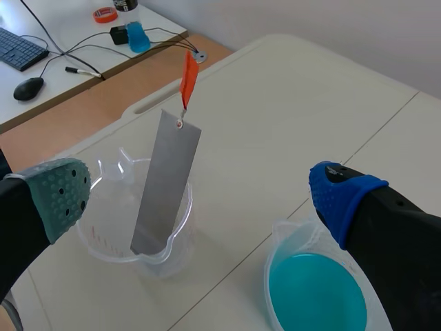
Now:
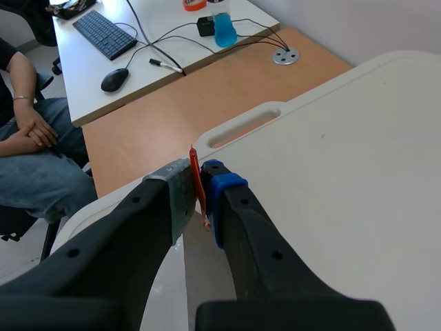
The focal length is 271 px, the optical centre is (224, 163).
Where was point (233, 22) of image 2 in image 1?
[145, 31]
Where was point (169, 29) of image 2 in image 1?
[82, 39]
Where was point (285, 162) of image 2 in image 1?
[197, 115]
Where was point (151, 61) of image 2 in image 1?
[67, 68]
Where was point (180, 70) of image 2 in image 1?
[99, 75]
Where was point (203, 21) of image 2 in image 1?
[116, 30]
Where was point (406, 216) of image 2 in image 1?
[284, 135]
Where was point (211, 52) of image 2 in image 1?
[128, 58]
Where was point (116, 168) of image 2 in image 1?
hidden
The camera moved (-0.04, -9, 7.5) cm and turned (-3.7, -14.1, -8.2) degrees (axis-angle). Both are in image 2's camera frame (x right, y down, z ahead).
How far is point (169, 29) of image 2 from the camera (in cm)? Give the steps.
Match in image 1: (82, 39)
Lens distortion: small
With the camera's turn undone = (82, 39) rotated by (3.7, 14.1, 8.2) degrees = (174, 15)
Disparity in y = 15 - 29 = -14 px
Pixels from centre = 15 - 163 = -148 px
Depth = (focal length * move down - pixels from centre * move ahead) / disparity = (271 * (-9) - (-148) * 7.5) / (-14) = (-2439 - (-1110)) / (-14) = -1329 / (-14) = 94.9 cm
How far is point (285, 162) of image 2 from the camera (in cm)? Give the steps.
Match in image 1: (197, 115)
Lens distortion: small
With the camera's turn undone = (197, 115) rotated by (3.7, 14.1, 8.2) degrees = (273, 98)
Disparity in y = 98 - 162 = -64 px
Pixels from centre = 98 - 163 = -65 px
Depth = (focal length * move down - pixels from centre * move ahead) / disparity = (271 * (-9) - (-65) * 7.5) / (-64) = (-2439 - (-487.5)) / (-64) = -1951.5 / (-64) = 30.5 cm
